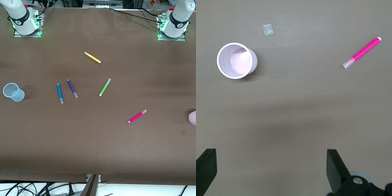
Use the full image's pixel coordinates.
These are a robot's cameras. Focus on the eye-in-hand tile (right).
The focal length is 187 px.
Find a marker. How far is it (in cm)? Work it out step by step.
Location: (361, 53)
Edges: (344, 67), (380, 38)
Span in pixels = √((380 − 344)² + (67 − 38)²) = 46 px
Actual span ≈ 13.2 cm
Depth = focal length × actual span / span in pixels = 187 × 13.2 / 46 = 53.7 cm
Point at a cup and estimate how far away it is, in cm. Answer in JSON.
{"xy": [236, 61], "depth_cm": 55.7}
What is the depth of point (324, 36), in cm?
54.7
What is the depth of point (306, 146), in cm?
58.8
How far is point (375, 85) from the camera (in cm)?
56.1
